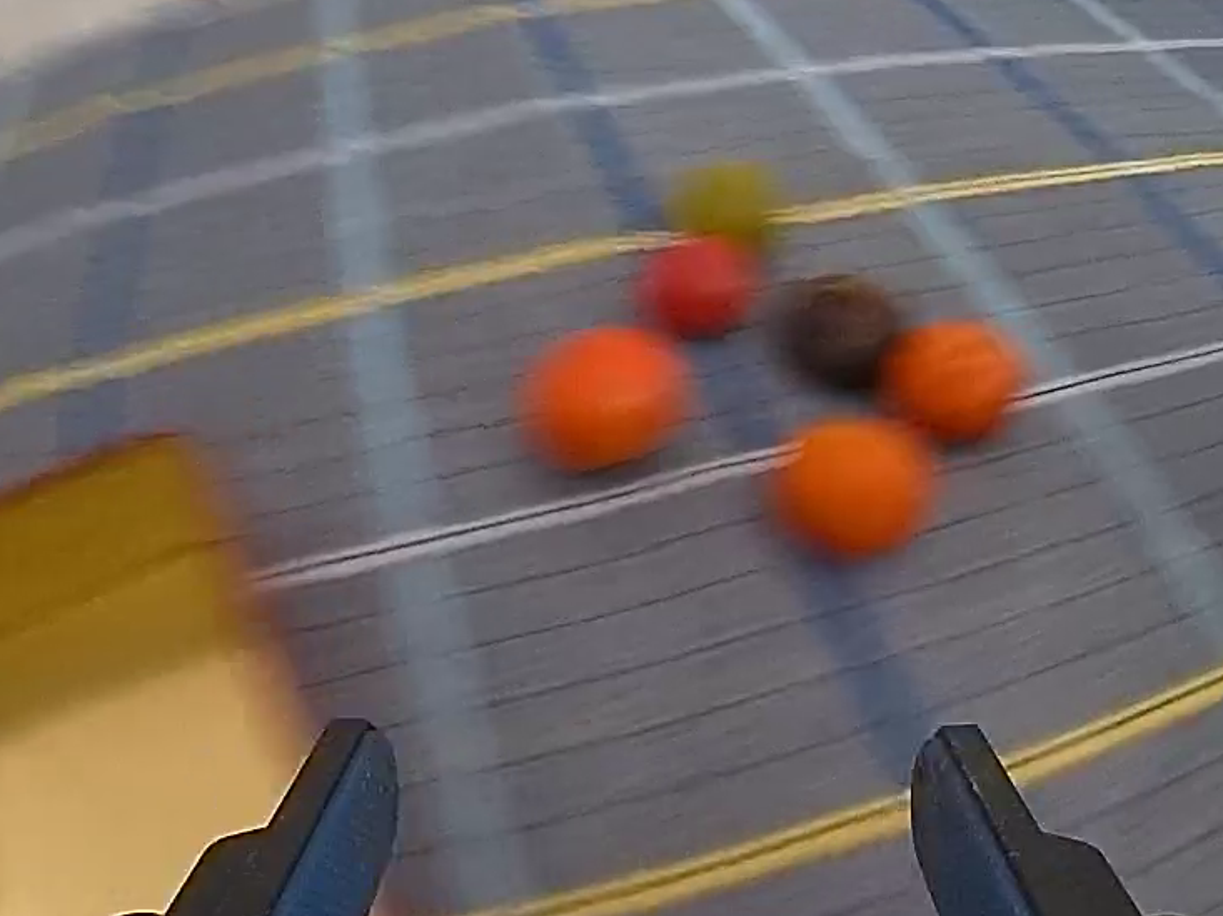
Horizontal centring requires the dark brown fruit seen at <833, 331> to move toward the left.
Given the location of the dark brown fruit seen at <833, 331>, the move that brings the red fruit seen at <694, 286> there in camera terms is 4.1 centimetres to the right, 1.5 centimetres down and 1.2 centimetres back.
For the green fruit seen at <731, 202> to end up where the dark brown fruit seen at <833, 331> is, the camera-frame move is 2.8 centimetres to the right, 4.7 centimetres down and 2.9 centimetres back.
